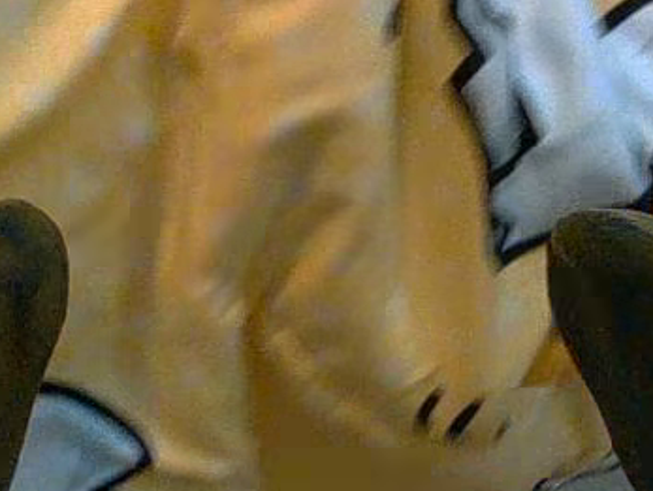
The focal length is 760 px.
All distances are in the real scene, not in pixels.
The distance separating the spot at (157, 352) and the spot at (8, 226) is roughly 7.1 inches.
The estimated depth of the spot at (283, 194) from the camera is 9.4 inches.
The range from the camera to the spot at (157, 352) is 10.4 inches.
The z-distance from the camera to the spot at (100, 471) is 10.7 inches.
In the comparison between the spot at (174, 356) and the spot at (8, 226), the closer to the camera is the spot at (8, 226).
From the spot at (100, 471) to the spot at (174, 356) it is 2.0 inches.
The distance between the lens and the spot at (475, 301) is 10.2 inches.
